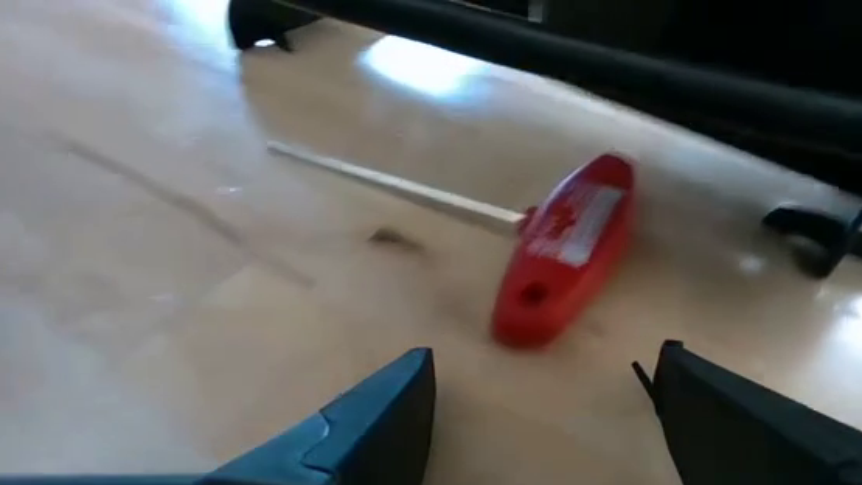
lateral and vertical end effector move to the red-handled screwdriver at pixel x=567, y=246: right: 7 mm, up: 18 mm
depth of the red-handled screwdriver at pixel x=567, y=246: 132 mm
